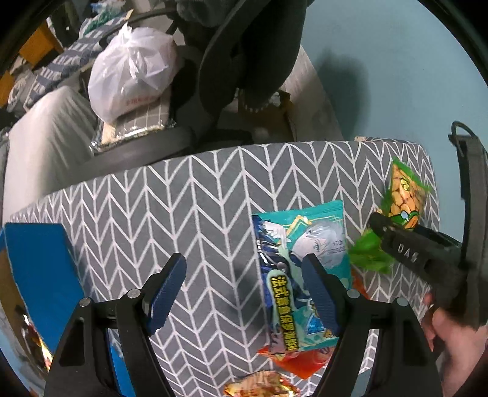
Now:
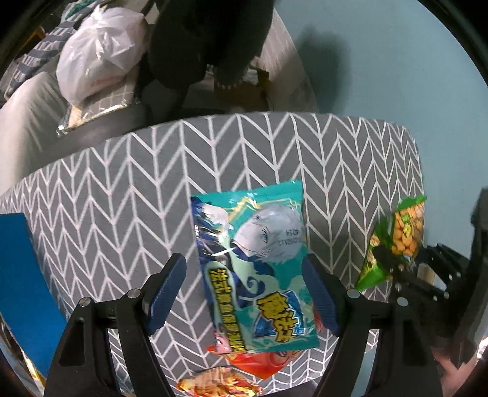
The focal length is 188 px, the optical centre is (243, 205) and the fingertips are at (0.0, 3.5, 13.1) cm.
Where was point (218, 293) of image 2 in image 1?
[277, 297]
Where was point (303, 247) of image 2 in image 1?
[346, 255]
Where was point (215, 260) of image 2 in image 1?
[276, 268]
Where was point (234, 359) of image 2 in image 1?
[281, 360]
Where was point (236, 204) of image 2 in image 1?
[291, 221]
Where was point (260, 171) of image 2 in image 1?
[308, 193]
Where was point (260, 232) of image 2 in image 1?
[313, 244]
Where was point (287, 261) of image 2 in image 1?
[334, 267]
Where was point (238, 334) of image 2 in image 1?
[293, 332]
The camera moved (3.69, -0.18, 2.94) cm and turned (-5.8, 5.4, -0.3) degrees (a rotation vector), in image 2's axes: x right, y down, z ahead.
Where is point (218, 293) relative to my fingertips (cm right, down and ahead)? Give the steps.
In image 1: (277, 297)
Lens distortion: too large to triangulate
Depth by eye ≈ 14.1 cm
Right of the camera ≈ -2.0 cm
Down from the camera ≈ 7.2 cm
Offset = (right, down, depth) - fingertips = (-2.0, 7.2, 14.1) - (0.0, 3.5, 13.1) = (-2.0, 3.7, 1.0) cm
Between the fingers? no
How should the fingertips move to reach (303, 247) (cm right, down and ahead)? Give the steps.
In image 1: (346, 255)
Lens distortion: too large to triangulate
Depth by eye ≈ 14.3 cm
Right of the camera ≈ 4.9 cm
Down from the camera ≈ 3.4 cm
Offset = (right, down, depth) - fingertips = (4.9, 3.4, 14.3) - (0.0, 3.5, 13.1) = (4.9, -0.1, 1.2) cm
Between the fingers? maybe
